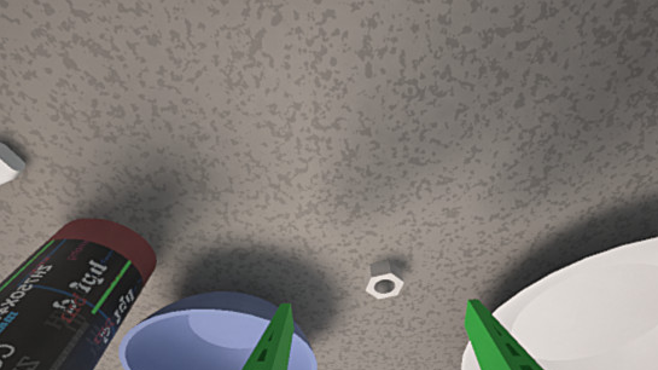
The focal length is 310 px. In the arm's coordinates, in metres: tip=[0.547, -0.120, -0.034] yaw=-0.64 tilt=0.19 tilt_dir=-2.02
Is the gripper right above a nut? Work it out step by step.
Nut: at (384, 285)
Where the gripper would land: (368, 238)
Offset right in the picture ≈ 0.010 m
Offset up in the picture ≈ -0.034 m
Picture right, in the arm's axes = (cos(yaw), sin(yaw)) = (cos(-0.64), sin(-0.64)) = (0.802, -0.597)
Picture up, in the arm's axes = (-sin(yaw), cos(yaw)) = (0.597, 0.802)
Move = offset right × picture right + offset up × picture up = 0.010 × (0.802, -0.597) + (-0.034) × (0.597, 0.802) = (-0.012, -0.033) m
Target = tip + move = (0.547, -0.120) + (-0.012, -0.033) = (0.535, -0.153) m
Length of the move = √((-0.012)² + (-0.033)²) = 0.035 m
Lined up (within 0.02 m)? 0.035 ≥ 0.02, so no
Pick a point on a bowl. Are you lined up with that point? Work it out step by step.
Bowl: at (207, 348)
Where the gripper would land: (368, 238)
Offset right in the picture ≈ -0.108 m
Offset up in the picture ≈ -0.086 m
Picture right, in the arm's axes = (cos(yaw), sin(yaw)) = (cos(-0.64), sin(-0.64)) = (0.802, -0.597)
Picture up, in the arm's axes = (-sin(yaw), cos(yaw)) = (0.597, 0.802)
Move = offset right × picture right + offset up × picture up = -0.108 × (0.802, -0.597) + (-0.086) × (0.597, 0.802) = (-0.138, -0.004) m
Target = tip + move = (0.547, -0.120) + (-0.138, -0.004) = (0.409, -0.124) m
Length of the move = √((-0.138)² + (-0.004)²) = 0.138 m
Lined up (within 0.02 m)? 0.138 ≥ 0.02, so no
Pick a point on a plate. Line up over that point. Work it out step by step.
Plate: at (626, 318)
Where the gripper would land: (368, 238)
Offset right in the picture ≈ 0.178 m
Offset up in the picture ≈ -0.081 m
Picture right, in the arm's axes = (cos(yaw), sin(yaw)) = (cos(-0.64), sin(-0.64)) = (0.802, -0.597)
Picture up, in the arm's axes = (-sin(yaw), cos(yaw)) = (0.597, 0.802)
Move = offset right × picture right + offset up × picture up = 0.178 × (0.802, -0.597) + (-0.081) × (0.597, 0.802) = (0.094, -0.171) m
Target = tip + move = (0.547, -0.120) + (0.094, -0.171) = (0.641, -0.291) m
Length of the move = √(0.094² + (-0.171)²) = 0.195 m
Lined up to begin with (within 0.02 m)? 0.195 ≥ 0.02, so no
